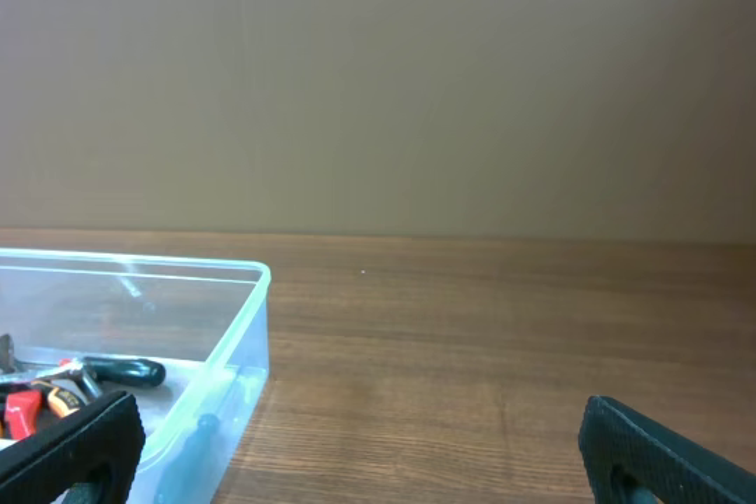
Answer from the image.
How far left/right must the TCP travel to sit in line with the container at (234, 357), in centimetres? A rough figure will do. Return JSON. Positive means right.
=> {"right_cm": -8}
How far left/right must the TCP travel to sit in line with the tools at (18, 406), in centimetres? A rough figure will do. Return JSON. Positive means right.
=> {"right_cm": -24}
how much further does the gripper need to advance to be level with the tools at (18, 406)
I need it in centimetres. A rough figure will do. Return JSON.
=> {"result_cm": 16}
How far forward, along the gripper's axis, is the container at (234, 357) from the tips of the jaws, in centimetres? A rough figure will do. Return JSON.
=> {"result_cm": 15}
